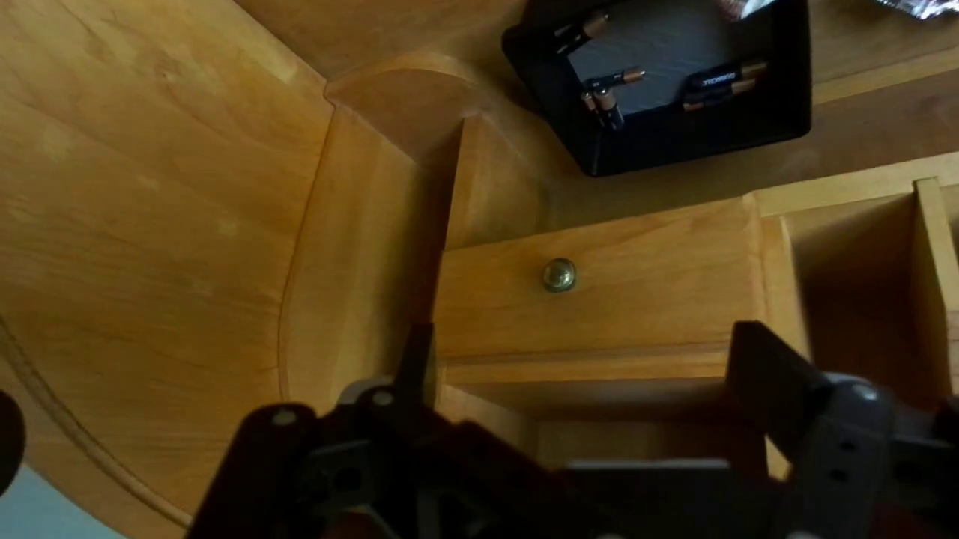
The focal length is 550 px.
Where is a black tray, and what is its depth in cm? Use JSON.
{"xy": [696, 138], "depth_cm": 43.0}
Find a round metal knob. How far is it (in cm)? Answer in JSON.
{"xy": [558, 274], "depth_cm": 31.3}
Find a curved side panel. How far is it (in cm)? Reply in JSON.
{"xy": [150, 224], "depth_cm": 33.7}
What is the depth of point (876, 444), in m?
0.092
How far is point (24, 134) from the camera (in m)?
0.291
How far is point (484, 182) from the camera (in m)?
0.453
